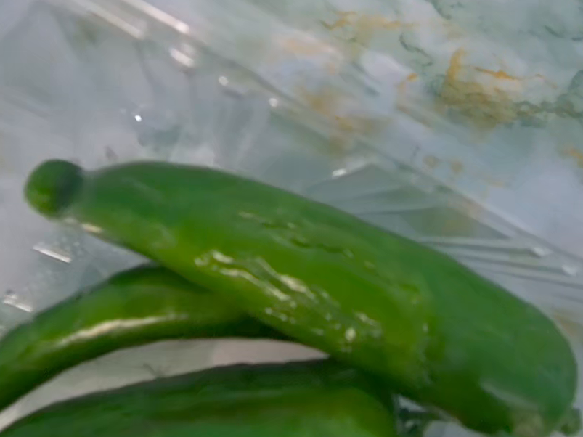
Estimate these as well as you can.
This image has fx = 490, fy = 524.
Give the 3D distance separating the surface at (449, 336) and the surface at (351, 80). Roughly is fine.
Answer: 75 mm
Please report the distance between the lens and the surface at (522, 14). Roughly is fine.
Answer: 126 mm
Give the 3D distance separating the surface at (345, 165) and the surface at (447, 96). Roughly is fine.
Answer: 32 mm
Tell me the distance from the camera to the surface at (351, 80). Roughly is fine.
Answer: 128 mm
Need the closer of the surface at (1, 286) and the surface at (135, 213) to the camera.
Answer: the surface at (135, 213)
